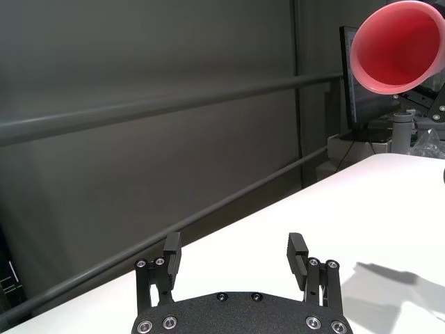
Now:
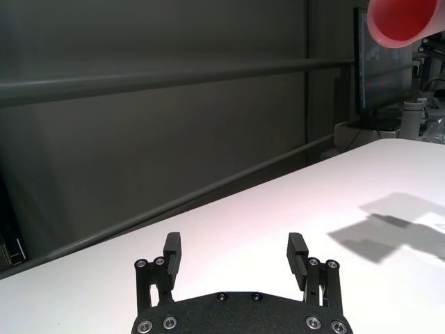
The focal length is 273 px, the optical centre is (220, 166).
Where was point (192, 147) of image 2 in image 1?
[188, 168]
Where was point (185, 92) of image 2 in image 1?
[178, 114]
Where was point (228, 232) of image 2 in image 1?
[231, 266]
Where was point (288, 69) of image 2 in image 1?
[280, 87]
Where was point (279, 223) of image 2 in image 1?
[282, 254]
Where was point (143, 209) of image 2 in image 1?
[141, 234]
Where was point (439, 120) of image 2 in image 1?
[429, 130]
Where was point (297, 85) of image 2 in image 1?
[288, 100]
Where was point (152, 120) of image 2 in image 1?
[147, 144]
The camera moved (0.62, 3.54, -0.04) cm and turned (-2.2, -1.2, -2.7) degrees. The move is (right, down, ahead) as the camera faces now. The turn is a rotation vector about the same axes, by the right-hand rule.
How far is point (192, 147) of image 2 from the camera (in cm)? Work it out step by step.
Match in image 1: (188, 168)
Lens distortion: small
With the camera's turn undone = (188, 168) rotated by (2.2, 1.2, 2.7) degrees = (194, 156)
Disparity in y = 156 - 147 = 9 px, too small to triangulate
Depth ≈ 102.8 cm
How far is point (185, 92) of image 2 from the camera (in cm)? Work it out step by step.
Match in image 1: (178, 114)
Lens distortion: small
With the camera's turn undone = (178, 114) rotated by (2.2, 1.2, 2.7) degrees = (186, 101)
Disparity in y = 101 - 92 = 9 px, too small to triangulate
Depth ≈ 95.5 cm
